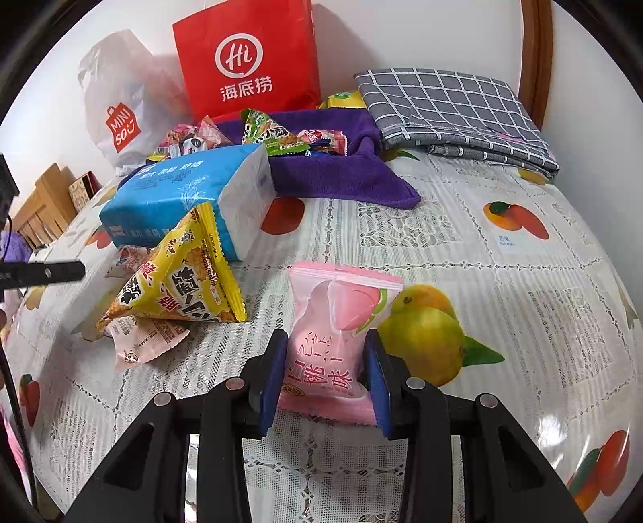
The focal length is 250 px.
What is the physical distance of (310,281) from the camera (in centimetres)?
10.9

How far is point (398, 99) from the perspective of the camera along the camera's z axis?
30.1 centimetres

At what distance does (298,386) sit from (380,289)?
55 millimetres

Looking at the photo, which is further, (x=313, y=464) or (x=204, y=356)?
(x=204, y=356)

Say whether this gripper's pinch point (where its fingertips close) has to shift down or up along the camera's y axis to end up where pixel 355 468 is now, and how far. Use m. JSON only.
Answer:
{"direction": "down", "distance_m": 0.048}

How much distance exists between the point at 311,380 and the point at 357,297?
40 millimetres

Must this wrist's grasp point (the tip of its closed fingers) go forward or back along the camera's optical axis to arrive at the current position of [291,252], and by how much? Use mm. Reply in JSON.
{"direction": "forward", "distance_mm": 44}

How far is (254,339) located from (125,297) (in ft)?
0.25

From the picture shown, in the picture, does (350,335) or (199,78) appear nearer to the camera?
(350,335)

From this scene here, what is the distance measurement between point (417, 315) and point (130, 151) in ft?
1.82

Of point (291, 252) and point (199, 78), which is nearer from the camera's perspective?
point (291, 252)

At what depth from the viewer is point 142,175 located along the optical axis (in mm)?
173

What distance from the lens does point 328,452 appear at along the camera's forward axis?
8.9 centimetres

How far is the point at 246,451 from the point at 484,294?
16.2 cm

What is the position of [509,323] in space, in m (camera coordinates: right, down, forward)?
(0.113, 0.031, 0.120)

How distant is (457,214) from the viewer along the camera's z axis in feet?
0.62

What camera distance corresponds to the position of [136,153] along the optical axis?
344 mm

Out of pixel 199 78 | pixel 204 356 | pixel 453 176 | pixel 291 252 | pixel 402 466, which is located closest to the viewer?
pixel 402 466

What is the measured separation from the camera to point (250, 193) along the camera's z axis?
171mm

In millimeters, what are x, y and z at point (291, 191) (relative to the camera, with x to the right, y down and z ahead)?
(-32, -75, 216)

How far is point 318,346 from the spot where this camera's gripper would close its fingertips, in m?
0.03

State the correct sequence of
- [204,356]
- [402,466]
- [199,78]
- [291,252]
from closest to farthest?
[402,466]
[204,356]
[291,252]
[199,78]

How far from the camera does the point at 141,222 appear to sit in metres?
0.15

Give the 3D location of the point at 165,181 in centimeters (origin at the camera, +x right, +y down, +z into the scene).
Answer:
(-12.3, -7.0, 15.0)

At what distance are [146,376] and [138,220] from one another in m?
0.12

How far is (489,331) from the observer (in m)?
0.12

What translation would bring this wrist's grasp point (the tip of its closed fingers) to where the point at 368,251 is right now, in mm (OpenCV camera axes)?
(28, -52, 40)
